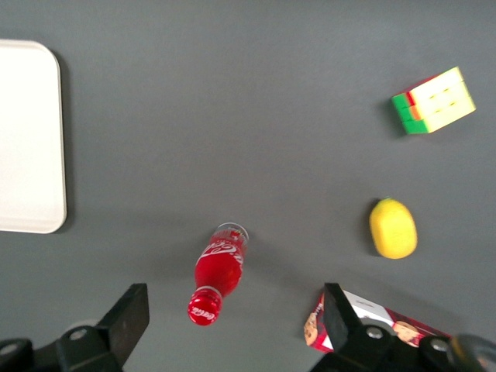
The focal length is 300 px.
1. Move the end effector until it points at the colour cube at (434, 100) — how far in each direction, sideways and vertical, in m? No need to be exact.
I'd say 0.22 meters right and 0.13 meters up.
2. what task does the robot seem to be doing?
probably picking up tabletop items
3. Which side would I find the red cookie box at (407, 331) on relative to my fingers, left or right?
Right, that's it.
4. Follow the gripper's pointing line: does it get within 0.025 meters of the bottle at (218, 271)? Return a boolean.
false
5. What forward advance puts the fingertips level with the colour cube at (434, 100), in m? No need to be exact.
Approx. 0.21 meters.
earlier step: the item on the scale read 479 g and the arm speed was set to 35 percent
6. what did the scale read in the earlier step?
the scale read 479 g.
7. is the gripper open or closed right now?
it's open
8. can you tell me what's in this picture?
a gripper is over a grey surface with a white tray, a small red bottle, a puzzle cube, a yellow lemon and a red box with cookies pictured on it.
